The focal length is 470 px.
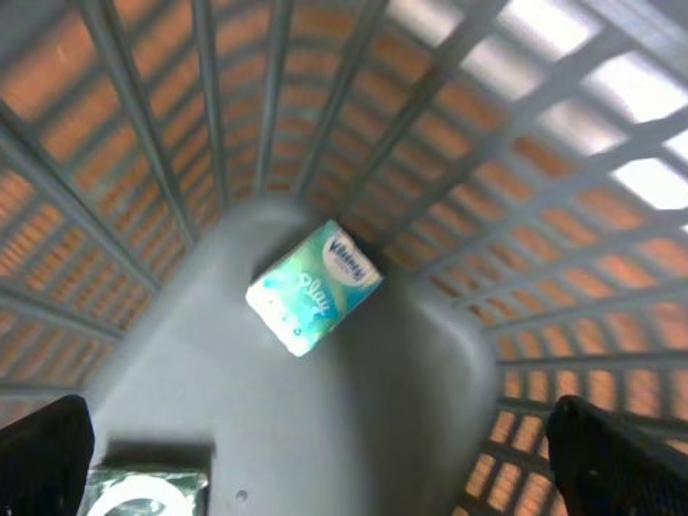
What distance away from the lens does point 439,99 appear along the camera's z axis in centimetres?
19.3

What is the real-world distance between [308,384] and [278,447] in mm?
43

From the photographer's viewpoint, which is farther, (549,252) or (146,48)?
(549,252)

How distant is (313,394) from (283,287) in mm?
75

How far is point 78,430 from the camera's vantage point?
0.088m

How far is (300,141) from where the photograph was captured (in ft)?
0.842

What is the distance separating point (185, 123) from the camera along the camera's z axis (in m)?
0.179

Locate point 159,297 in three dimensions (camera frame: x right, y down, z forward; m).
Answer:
(-0.114, 0.024, 0.280)

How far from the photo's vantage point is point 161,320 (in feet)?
0.938

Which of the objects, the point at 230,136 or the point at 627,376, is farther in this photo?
the point at 627,376

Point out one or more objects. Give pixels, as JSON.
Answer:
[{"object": "small teal-and-white film-wrapped tissue pack", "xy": [313, 287]}]

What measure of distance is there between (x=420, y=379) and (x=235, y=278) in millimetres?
144

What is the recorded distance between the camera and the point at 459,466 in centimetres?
31.0

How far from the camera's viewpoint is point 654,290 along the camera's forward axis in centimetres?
21.3

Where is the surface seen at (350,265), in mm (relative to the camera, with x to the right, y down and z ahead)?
(4, 5, 301)

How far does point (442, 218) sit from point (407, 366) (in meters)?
0.117

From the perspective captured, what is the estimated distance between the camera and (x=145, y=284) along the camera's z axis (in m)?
0.249
